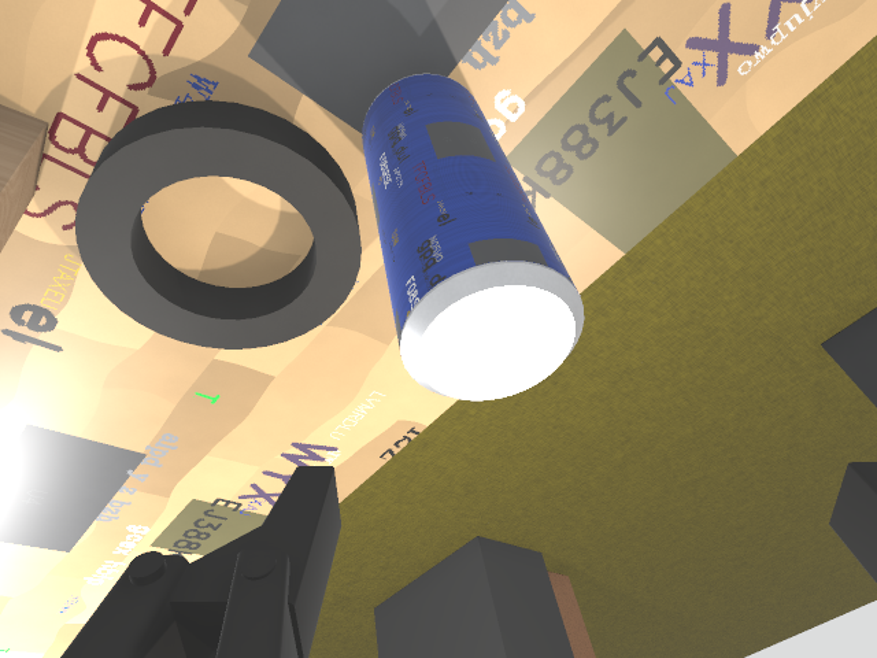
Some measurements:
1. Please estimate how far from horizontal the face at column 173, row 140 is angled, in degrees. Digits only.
0
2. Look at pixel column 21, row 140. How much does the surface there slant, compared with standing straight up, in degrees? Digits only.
0
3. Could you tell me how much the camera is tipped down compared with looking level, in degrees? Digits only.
45
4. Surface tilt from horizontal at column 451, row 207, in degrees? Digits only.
90
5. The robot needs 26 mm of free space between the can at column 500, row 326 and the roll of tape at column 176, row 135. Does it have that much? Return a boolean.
false
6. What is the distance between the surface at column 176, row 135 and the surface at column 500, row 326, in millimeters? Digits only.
146
